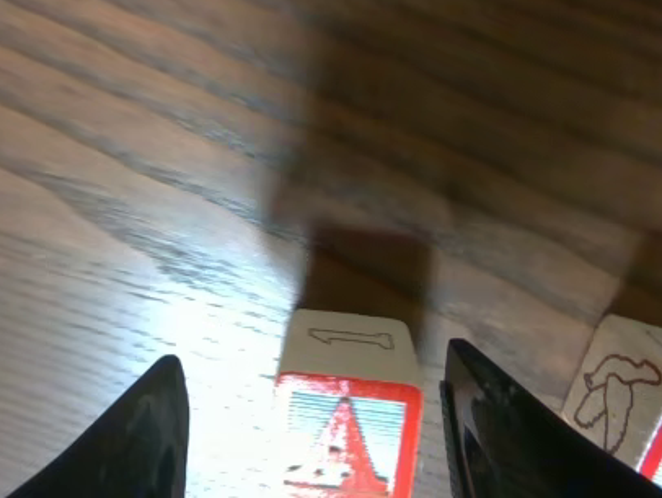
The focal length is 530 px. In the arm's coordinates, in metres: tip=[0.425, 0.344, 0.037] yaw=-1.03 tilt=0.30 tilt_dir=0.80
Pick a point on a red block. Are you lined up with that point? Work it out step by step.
Red block: pixel (348, 425)
Where the gripper would land: (304, 372)
Error right in the picture ≈ 0.009 m
Error up in the picture ≈ -0.010 m
Picture right, in the arm's axes = (cos(yaw), sin(yaw)) = (cos(-1.03), sin(-1.03)) = (0.515, -0.857)
Picture up, in the arm's axes = (-sin(yaw), cos(yaw)) = (0.857, 0.515)
Move = error right · picture right + error up · picture up = 0.009 · (0.515, -0.857) + (-0.010) · (0.857, 0.515) = (-0.004, -0.013) m
Target = tip + move = (0.425, 0.344) + (-0.004, -0.013) = (0.421, 0.331) m
Length of the move = √((-0.004)² + (-0.013)²) = 0.014 m
Lined up (within 0.02 m)? 0.014 < 0.02, so yes
